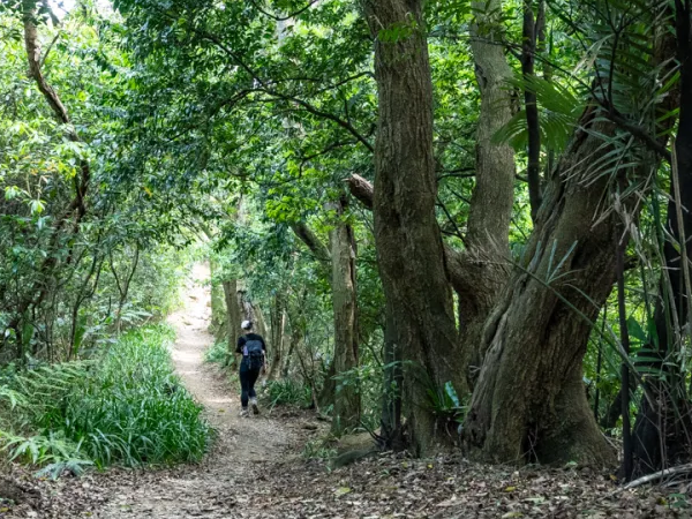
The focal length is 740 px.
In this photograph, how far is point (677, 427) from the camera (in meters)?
3.74

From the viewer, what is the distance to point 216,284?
19474 millimetres

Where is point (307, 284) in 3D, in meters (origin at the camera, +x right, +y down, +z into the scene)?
(-0.76, 0.47, 13.76)

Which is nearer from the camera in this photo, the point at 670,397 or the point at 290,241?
the point at 670,397

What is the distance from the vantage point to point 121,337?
40.7ft

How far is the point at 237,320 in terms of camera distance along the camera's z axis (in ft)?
63.1

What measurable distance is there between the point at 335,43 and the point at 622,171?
3.96m

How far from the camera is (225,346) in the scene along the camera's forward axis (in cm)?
2201

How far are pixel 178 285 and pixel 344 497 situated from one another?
65.7 feet

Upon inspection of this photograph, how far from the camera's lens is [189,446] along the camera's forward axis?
28.4 ft

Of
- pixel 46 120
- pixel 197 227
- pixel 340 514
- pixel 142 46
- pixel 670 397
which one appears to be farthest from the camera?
pixel 197 227

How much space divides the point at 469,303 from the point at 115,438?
394 cm

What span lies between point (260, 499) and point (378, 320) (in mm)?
5949

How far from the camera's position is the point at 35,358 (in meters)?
8.91

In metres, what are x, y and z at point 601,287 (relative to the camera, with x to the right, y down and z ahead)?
(1.60, 0.19, 5.14)

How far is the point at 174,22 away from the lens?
22.4ft

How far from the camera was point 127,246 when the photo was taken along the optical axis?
1172 centimetres

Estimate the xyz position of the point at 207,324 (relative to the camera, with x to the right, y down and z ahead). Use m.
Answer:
(-7.20, 3.37, 37.33)

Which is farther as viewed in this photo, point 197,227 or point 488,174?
point 197,227

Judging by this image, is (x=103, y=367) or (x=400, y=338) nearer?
(x=400, y=338)

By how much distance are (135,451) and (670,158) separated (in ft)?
20.0

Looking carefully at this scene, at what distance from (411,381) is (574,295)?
1733mm

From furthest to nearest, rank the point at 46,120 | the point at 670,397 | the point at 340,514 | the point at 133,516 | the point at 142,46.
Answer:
the point at 46,120, the point at 142,46, the point at 133,516, the point at 340,514, the point at 670,397
